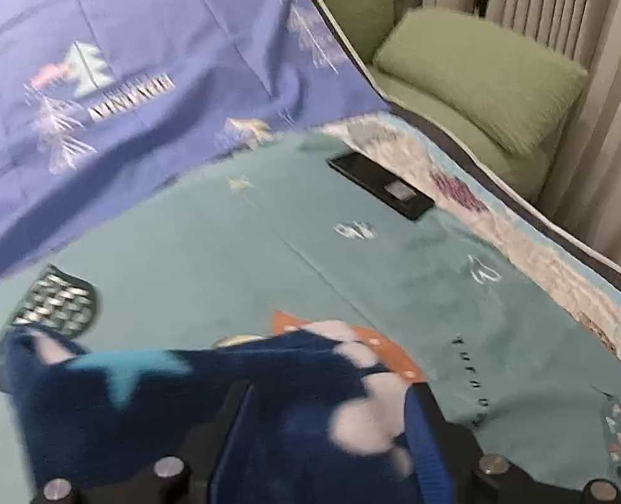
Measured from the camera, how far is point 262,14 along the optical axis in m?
0.777

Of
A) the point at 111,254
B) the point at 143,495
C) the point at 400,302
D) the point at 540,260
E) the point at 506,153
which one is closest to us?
the point at 143,495

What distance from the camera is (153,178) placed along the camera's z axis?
583 mm

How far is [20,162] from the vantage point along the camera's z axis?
523 mm

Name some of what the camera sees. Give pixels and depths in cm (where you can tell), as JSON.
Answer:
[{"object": "teal bed sheet", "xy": [233, 252], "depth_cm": 38.7}, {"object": "purple sheet", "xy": [31, 57]}]

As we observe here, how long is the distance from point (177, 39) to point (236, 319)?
68.3 centimetres

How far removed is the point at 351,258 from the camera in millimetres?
388

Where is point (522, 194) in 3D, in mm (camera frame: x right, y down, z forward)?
(520, -156, 850)

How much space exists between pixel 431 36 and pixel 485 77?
22.7 centimetres

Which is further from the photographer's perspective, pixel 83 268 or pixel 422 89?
pixel 422 89

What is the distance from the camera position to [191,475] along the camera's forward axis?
0.069m

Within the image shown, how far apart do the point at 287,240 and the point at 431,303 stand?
0.525ft

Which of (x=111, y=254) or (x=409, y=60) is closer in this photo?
(x=111, y=254)

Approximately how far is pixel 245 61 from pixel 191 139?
0.754 ft

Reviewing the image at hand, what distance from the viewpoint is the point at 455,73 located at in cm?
82.7

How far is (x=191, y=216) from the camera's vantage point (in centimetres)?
44.0

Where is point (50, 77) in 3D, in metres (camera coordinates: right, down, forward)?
(-0.522, -0.367, 0.593)

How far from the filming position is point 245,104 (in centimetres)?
70.2
